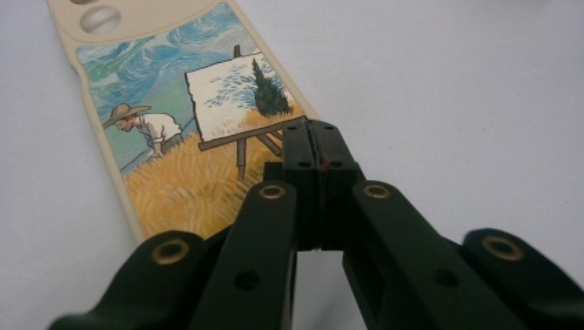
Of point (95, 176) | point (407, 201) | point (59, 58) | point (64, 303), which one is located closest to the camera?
point (407, 201)

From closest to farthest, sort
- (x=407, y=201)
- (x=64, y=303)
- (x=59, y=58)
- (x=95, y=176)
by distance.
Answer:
(x=407, y=201) → (x=64, y=303) → (x=95, y=176) → (x=59, y=58)

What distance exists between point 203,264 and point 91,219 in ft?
0.262

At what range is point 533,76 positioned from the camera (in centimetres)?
15.5

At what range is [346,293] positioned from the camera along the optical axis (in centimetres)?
10.7

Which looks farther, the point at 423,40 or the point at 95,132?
the point at 423,40

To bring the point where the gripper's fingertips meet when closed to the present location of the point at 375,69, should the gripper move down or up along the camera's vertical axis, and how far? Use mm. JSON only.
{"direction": "up", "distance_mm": 45}

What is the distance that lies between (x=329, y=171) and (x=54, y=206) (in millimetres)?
110

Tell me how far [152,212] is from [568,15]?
0.247 meters

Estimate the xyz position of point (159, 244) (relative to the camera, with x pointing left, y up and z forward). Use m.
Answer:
(0.028, -0.017, 0.063)

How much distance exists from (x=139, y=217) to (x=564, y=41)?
23.3 cm

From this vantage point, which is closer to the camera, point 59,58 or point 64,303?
point 64,303

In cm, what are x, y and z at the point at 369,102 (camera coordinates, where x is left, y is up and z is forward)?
(-3.7, 3.0, 14.4)

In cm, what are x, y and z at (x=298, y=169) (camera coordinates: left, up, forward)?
(-0.2, -0.1, 8.4)

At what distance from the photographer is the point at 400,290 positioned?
0.055m

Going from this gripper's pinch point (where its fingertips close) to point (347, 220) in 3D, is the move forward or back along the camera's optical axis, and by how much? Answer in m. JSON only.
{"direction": "back", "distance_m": 0.025}

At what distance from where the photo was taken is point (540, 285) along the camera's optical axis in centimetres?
5.3

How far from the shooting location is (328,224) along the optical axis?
0.086 meters

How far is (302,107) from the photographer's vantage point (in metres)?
0.139

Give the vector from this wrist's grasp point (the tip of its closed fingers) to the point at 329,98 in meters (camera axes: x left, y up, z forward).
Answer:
(-0.013, 0.028, 0.036)

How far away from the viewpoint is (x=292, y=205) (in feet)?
0.239

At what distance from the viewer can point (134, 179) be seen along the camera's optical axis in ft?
0.364

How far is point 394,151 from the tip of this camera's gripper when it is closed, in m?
0.048

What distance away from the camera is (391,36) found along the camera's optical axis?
16.3 cm

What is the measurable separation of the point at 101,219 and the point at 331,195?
9.1 cm

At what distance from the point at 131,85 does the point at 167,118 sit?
3.2 cm

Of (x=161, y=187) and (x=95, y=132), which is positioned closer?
(x=161, y=187)
